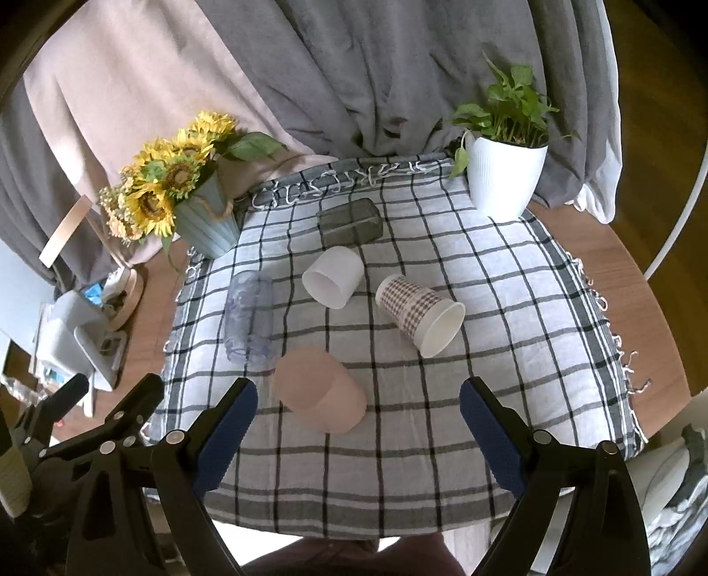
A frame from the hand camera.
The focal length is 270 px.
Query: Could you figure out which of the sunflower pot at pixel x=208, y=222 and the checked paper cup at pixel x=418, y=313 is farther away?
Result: sunflower pot
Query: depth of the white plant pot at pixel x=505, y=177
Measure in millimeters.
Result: 338
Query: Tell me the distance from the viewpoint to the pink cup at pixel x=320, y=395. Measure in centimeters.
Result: 20.7
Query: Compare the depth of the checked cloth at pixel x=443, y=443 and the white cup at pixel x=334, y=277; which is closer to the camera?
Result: checked cloth
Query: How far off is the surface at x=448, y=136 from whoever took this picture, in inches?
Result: 18.9
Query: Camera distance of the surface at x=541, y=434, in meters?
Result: 0.065
